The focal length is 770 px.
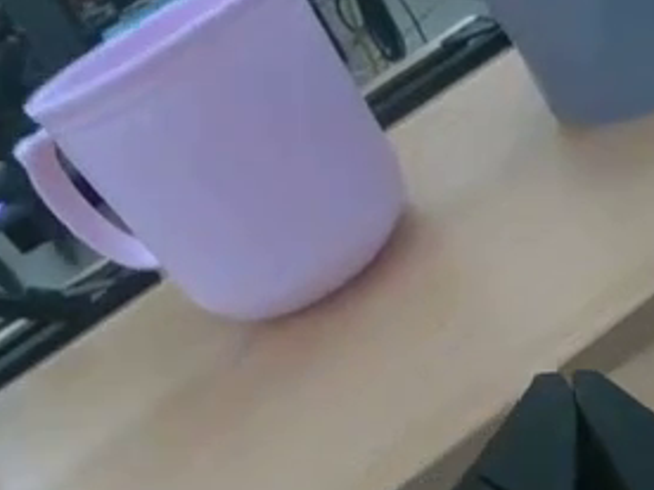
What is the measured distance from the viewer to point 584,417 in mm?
84

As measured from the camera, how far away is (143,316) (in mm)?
321

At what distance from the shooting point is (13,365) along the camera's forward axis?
786mm

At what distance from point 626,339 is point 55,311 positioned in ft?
2.310

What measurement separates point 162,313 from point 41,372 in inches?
2.19

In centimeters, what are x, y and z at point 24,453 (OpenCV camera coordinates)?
(-9.9, 7.0, 27.9)

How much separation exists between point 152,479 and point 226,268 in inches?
2.50

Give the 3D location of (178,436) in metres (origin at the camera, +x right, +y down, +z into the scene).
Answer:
(-0.042, 0.056, 0.235)

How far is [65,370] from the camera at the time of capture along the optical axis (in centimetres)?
31.7

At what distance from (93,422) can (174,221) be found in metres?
0.081

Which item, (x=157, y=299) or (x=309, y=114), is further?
(x=157, y=299)

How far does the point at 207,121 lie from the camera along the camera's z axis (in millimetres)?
216

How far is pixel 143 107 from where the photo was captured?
0.213 m

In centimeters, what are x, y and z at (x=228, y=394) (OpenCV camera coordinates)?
(-2.8, 4.5, 23.9)

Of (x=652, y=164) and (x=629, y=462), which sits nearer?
(x=629, y=462)

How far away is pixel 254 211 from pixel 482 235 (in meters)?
0.067

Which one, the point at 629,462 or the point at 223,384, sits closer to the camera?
the point at 629,462

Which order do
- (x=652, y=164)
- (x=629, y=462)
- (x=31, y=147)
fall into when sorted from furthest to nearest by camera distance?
(x=31, y=147)
(x=652, y=164)
(x=629, y=462)

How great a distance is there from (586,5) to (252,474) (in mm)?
161

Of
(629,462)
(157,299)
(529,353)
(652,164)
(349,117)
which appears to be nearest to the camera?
(629,462)

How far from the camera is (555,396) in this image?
0.091 m

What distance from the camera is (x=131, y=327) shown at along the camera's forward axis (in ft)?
1.044

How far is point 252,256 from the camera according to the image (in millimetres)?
239
